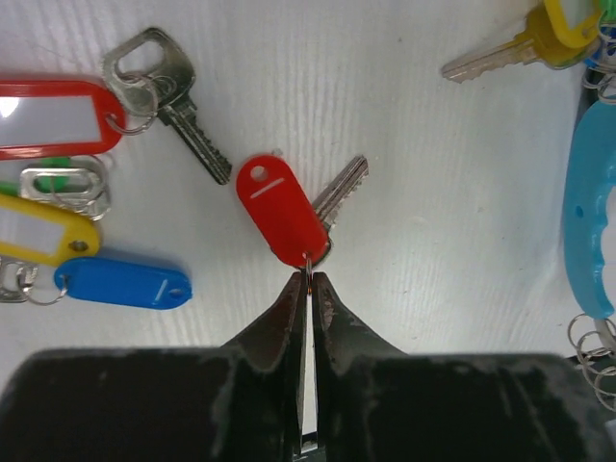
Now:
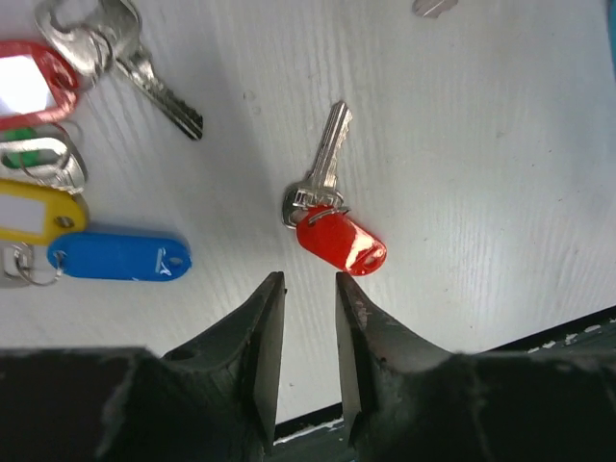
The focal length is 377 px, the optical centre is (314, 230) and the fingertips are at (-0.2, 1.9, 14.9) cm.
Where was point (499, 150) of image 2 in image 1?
[478, 222]
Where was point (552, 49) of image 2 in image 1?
[532, 148]
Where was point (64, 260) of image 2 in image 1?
[70, 281]
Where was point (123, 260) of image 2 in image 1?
[127, 287]
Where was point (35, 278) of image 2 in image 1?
[34, 296]
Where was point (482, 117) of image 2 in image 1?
[469, 194]
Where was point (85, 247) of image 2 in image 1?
[93, 272]
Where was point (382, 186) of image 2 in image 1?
[376, 242]
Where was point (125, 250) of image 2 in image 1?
[131, 278]
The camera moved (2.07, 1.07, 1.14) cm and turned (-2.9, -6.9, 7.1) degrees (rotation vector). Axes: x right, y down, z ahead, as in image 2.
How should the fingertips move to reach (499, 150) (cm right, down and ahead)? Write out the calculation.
In image 1: (478, 222)
Lens distortion: small
Without the rotation = (478, 222) rotated by (2.9, 6.9, -7.1) degrees = (532, 177)
Parallax in x = 532 - 499 = 33 px
Pixels from centre = 532 - 314 = 218 px
Depth = (focal length * move right - pixels from centre * move ahead) / parallax = (377 * 2.07 - 218 * 1.14) / 33 = (780.39 - 248.52) / 33 = 531.87 / 33 = 16.1 cm
Right of the camera = (x - centre x) * depth / focal length = (499 - 314) * 16.1 / 377 = 7.9 cm
Down from the camera = (y - centre y) * depth / focal length = (150 - 230) * 16.1 / 377 = -3.4 cm
Offset = (right, down, depth) - fingertips = (7.9, -3.4, 16.1) - (-0.2, 1.9, 14.9) = (8.1, -5.3, 1.2) cm
Between the fingers? no
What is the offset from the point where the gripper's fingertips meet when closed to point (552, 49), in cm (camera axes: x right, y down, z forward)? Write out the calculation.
In image 1: (532, 148)
Lens distortion: small
Without the rotation = (532, 148) rotated by (2.9, 6.9, -7.1) degrees = (587, 88)
Parallax in y = 88 - 49 = 39 px
Pixels from centre = 88 - 230 = -142 px
Depth = (focal length * move down - pixels from centre * move ahead) / parallax = (377 * 1.07 - (-142) * 1.14) / 39 = (403.39 - (-161.88)) / 39 = 565.27 / 39 = 14.5 cm
Right of the camera ~ 9.3 cm
Down from the camera ~ -7.1 cm
Offset = (right, down, depth) - fingertips = (9.3, -7.1, 14.5) - (-0.2, 1.9, 14.9) = (9.5, -9.0, -0.4) cm
Between the fingers? no
